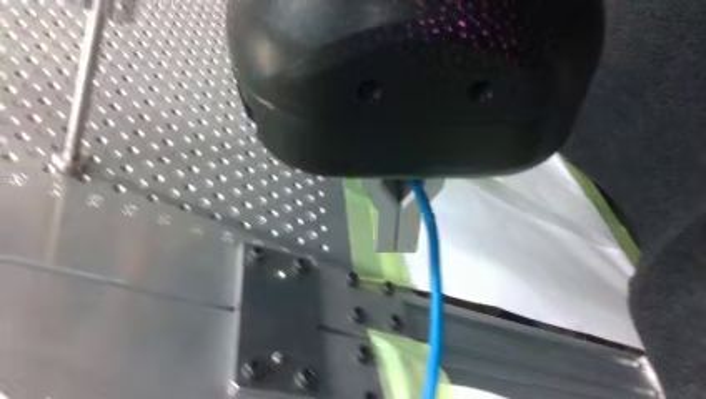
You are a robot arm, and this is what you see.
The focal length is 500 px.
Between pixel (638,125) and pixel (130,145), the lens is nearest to pixel (130,145).
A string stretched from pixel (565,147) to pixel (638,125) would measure 4.3 inches.
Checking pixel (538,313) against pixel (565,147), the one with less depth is pixel (538,313).
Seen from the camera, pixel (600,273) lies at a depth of 23.3 inches.
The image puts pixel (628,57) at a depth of 28.5 inches.
